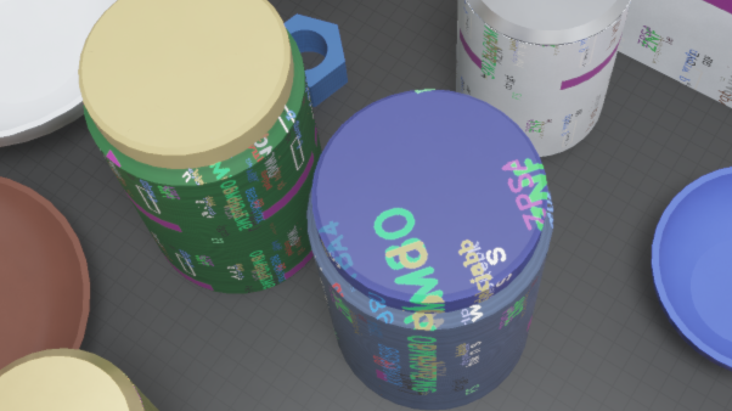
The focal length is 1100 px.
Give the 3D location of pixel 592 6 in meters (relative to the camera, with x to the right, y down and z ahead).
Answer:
(0.093, -0.081, 0.445)

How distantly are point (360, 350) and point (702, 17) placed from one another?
222 mm

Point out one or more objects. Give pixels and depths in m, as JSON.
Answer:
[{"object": "jar", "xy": [206, 127], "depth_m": 0.394}]

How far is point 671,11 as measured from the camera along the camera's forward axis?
511 mm

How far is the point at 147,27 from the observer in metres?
0.414

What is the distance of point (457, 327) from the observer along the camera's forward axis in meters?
0.383

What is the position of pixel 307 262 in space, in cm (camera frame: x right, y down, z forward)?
(-2.8, 2.7, 51.6)

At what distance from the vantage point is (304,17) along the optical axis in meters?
0.559

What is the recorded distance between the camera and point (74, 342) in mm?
483

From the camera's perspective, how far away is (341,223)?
379 mm

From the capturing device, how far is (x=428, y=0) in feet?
1.913

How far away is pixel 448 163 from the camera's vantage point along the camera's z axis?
1.266ft
